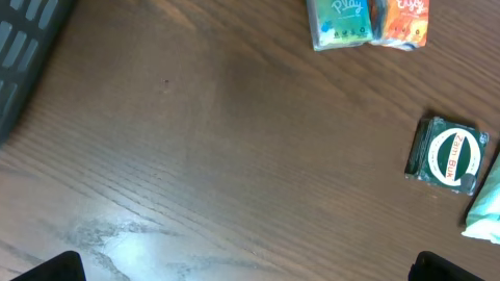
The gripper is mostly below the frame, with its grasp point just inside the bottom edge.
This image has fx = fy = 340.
the dark green packet at pixel (446, 156) lateral offset from jaws (mm; use signs: + is right) = +195
